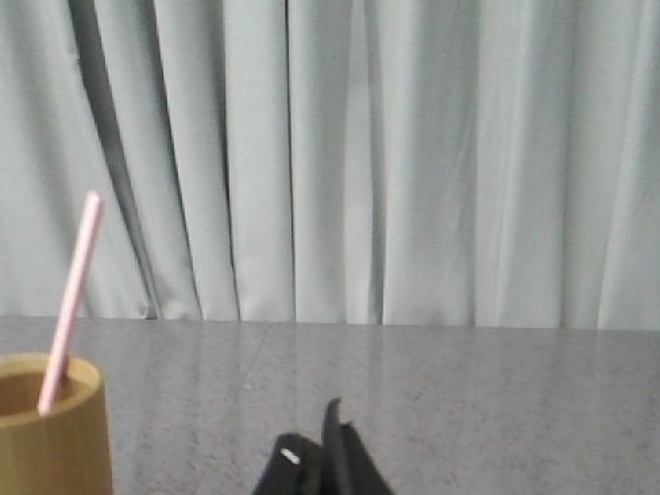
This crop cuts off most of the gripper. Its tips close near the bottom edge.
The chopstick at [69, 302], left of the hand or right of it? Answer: I'm going with left.
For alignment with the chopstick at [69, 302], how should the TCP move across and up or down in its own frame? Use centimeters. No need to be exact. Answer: Move the gripper 13 centimetres left and 6 centimetres down.
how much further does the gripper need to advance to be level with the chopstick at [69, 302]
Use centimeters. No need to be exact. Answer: Still 23 centimetres.
